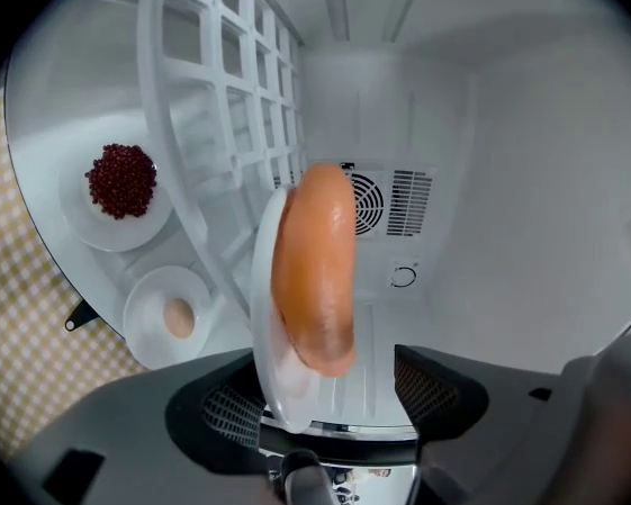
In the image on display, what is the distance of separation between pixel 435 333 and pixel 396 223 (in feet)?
0.571

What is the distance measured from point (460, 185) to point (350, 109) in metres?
0.152

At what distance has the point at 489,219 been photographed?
112mm

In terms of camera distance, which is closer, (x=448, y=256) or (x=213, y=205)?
(x=448, y=256)

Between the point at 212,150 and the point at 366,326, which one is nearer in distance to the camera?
the point at 212,150

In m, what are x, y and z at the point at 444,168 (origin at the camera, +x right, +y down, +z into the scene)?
(0.147, -0.102, 0.155)

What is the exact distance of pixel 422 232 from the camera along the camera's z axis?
20.7 cm

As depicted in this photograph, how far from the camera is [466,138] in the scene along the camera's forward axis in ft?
0.407

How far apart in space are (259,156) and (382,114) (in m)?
0.147

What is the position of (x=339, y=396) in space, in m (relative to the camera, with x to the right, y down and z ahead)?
(0.027, 0.186, 0.176)

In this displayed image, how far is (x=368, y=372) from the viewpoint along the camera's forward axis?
0.636 feet

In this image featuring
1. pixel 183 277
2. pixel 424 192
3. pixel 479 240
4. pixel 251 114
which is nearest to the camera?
pixel 251 114

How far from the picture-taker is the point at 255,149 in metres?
0.084

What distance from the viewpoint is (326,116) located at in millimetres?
155

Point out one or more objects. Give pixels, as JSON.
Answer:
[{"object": "egg", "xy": [177, 316]}, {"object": "long orange sausage", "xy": [315, 271]}, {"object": "white plate", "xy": [267, 312]}]

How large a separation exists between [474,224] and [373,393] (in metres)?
0.239

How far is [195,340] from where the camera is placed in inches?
9.13

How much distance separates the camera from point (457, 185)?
157mm
